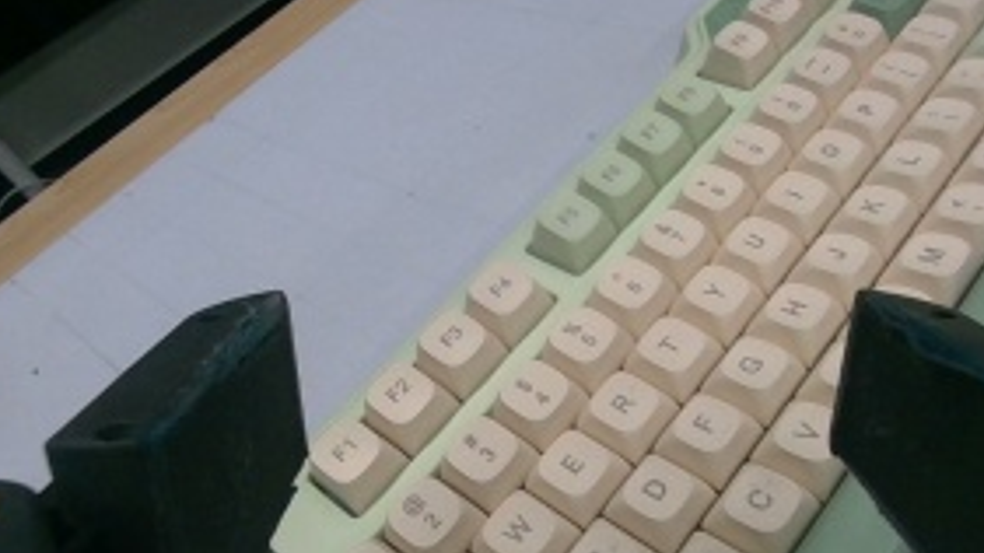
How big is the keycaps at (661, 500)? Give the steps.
Actual size ≈ 1.6 cm
Endpoints: (639, 533), (683, 470)
Apparent size = √((683 - 639)² + (533 - 470)²) = 77 px
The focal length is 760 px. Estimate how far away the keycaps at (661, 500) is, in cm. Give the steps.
Distance = focal length · actual size / apparent size = 760 · 1.6 / 77 = 15.8 cm
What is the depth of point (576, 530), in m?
0.164
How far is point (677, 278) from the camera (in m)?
0.193
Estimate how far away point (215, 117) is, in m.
0.378
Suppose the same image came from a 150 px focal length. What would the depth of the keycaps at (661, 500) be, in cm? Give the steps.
Distance = focal length · actual size / apparent size = 150 · 1.6 / 77 = 3.1 cm
